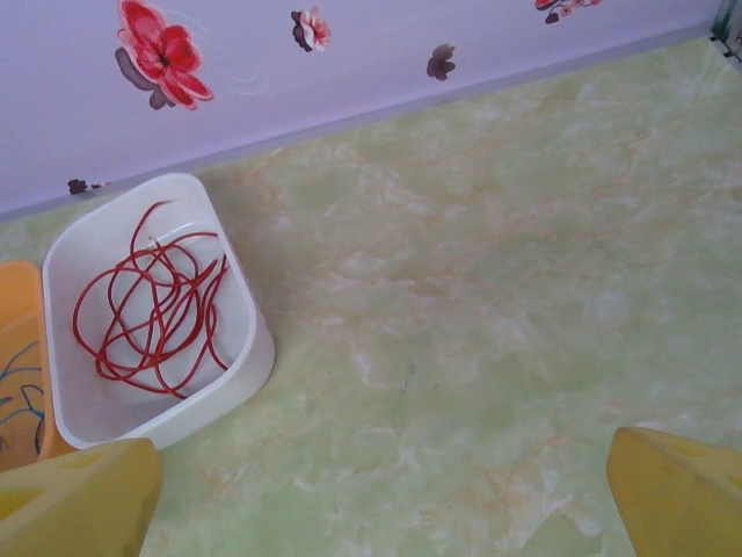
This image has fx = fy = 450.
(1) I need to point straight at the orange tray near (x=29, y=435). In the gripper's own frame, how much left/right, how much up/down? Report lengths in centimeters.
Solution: Move the gripper 30.3 cm left and 21.6 cm down.
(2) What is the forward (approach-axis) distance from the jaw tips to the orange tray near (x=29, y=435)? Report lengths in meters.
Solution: Roughly 0.228 m ahead of the tips.
